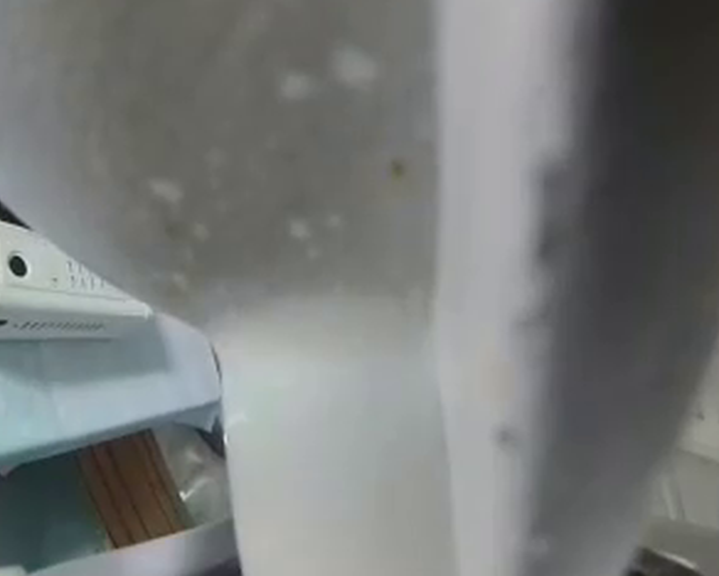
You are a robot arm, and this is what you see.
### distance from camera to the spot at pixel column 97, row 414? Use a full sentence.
Looking through the camera, the spot at pixel column 97, row 414 is about 420 mm away.

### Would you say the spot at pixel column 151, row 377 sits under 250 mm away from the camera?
No.

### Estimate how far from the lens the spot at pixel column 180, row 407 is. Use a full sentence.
The spot at pixel column 180, row 407 sits 585 mm from the camera.

